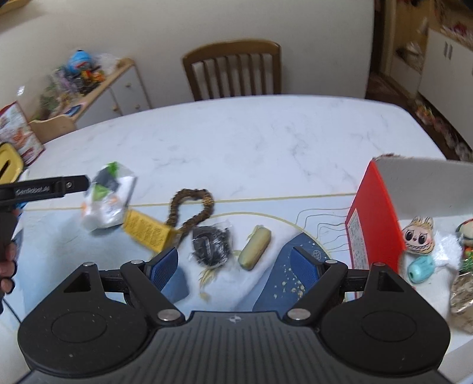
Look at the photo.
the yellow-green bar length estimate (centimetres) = 5.1
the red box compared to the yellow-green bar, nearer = red box
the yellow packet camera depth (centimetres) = 24.9
